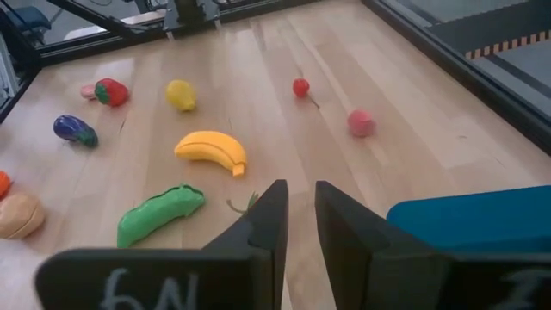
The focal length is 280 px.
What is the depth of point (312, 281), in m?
0.237
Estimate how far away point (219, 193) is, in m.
0.313
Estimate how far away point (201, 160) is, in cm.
35.1
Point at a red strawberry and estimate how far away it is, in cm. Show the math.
Location: (112, 91)
Edge pixels: (108, 104), (115, 80)
Size in the image = sqrt((115 - 108)^2 + (104 - 80)^2) = 25 px
Real size ≈ 4.0 cm
Depth = focal length * real size / size in the image = 280 * 4.0 / 25 = 44.8 cm
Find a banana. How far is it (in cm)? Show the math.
Location: (205, 145)
Edge pixels: (209, 160), (219, 132)
Size in the image = sqrt((219 - 209)^2 + (160 - 132)^2) = 30 px
Real size ≈ 3.6 cm
Depth = focal length * real size / size in the image = 280 * 3.6 / 30 = 33.6 cm
